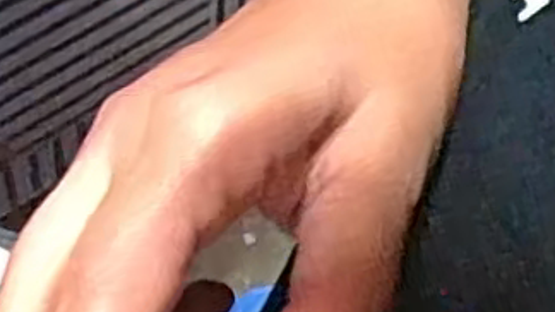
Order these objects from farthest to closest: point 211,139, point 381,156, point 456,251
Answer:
point 456,251, point 381,156, point 211,139

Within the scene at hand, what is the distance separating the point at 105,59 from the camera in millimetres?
1341

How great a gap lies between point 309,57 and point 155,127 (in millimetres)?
35

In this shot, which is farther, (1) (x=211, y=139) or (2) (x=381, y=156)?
(2) (x=381, y=156)

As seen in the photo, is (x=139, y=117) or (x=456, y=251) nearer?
(x=139, y=117)

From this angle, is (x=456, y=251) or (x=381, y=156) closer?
(x=381, y=156)

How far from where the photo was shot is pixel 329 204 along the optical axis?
0.201 metres

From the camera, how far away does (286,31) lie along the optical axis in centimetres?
20.7

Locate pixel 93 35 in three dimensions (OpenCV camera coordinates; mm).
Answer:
(-234, -153, 1288)

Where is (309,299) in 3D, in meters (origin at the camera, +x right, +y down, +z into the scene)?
(0.006, 0.026, 0.190)

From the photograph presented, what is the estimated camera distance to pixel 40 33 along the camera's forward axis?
1.215m

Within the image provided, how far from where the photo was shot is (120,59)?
1.367 m

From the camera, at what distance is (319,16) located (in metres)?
0.214

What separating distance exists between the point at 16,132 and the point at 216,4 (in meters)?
0.324

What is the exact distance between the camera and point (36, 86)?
4.181 feet

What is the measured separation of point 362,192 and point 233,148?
0.032 m

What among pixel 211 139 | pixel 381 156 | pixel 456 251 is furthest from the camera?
pixel 456 251

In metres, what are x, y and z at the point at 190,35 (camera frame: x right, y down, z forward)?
(-0.119, -0.167, 1.413)

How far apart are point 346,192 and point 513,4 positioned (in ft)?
0.188

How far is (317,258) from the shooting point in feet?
0.637

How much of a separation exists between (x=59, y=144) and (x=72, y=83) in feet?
0.307

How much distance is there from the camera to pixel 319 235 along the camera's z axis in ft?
0.646

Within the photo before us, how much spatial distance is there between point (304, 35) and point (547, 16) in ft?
0.168
